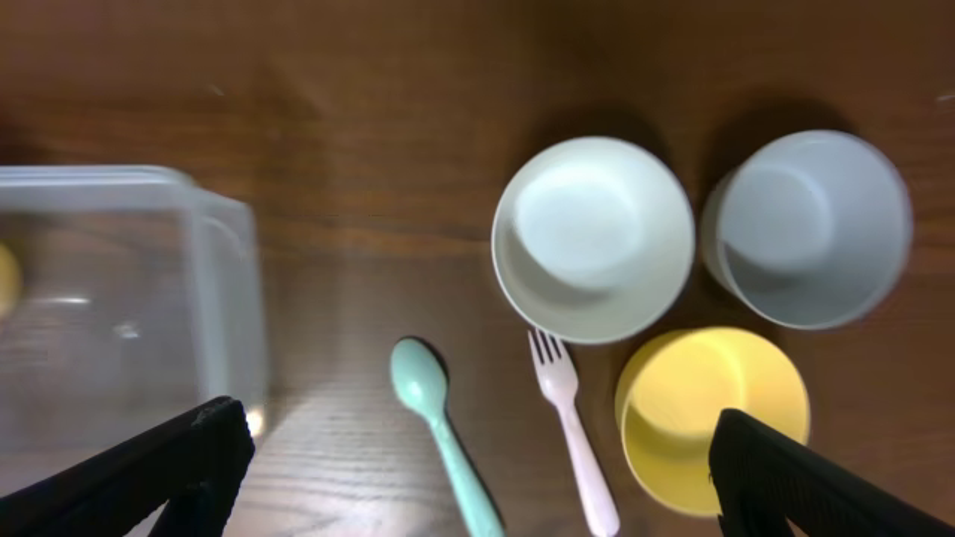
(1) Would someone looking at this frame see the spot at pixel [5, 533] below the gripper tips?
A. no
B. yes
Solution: B
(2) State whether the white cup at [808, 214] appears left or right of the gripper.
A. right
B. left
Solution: A
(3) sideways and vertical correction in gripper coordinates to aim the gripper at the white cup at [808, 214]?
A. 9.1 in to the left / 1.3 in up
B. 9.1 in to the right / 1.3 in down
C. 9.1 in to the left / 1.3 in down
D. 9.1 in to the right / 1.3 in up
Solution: B
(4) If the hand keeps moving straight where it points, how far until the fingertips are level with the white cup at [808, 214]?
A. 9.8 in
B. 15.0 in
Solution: A
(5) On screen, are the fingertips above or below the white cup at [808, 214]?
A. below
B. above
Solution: A
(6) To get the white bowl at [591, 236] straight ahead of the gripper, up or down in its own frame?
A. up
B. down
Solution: B
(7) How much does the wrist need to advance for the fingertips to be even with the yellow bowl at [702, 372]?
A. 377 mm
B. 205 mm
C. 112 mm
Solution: B
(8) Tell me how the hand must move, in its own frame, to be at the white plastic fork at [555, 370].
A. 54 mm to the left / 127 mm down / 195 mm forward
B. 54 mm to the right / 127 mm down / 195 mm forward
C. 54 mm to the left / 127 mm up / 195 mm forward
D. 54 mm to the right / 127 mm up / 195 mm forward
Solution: B
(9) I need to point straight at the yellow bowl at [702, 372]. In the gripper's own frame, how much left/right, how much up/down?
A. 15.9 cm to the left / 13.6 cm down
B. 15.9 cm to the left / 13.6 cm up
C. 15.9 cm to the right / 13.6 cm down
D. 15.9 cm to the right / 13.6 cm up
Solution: C
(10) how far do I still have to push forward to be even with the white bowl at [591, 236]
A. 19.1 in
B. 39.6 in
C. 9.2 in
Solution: C
